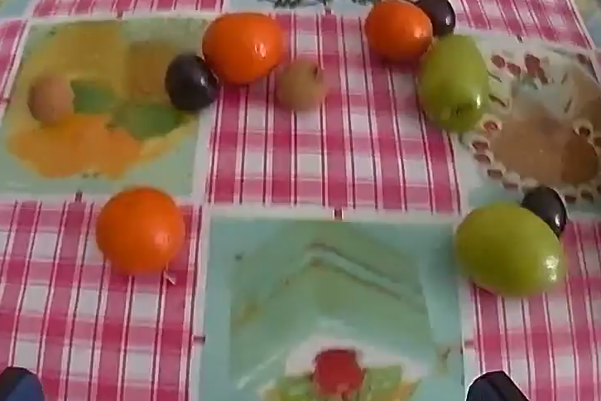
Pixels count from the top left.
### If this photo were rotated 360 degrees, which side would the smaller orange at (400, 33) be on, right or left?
right

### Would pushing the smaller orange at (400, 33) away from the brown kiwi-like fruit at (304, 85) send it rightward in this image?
yes

